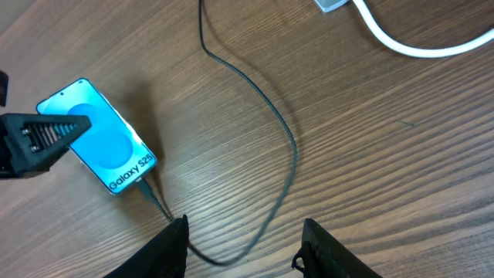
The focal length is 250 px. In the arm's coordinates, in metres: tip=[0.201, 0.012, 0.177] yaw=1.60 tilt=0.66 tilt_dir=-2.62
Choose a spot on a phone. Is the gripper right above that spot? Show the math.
Phone: pixel (110, 149)
Where the gripper would land: (304, 194)
Offset right in the picture ≈ -0.234 m
Offset up in the picture ≈ 0.051 m
Picture right, in the arm's axes = (cos(yaw), sin(yaw)) = (cos(1.60), sin(1.60)) = (-0.029, 1.000)
Picture up, in the arm's axes = (-sin(yaw), cos(yaw)) = (-1.000, -0.029)
Move = offset right × picture right + offset up × picture up = -0.234 × (-0.029, 1.000) + 0.051 × (-1.000, -0.029) = (-0.044, -0.235) m
Goal = tip + move = (0.201, 0.012) + (-0.044, -0.235) = (0.157, -0.223) m
Length of the move = √((-0.044)² + (-0.235)²) = 0.239 m
Lined up (within 0.02 m)? 0.239 ≥ 0.02, so no
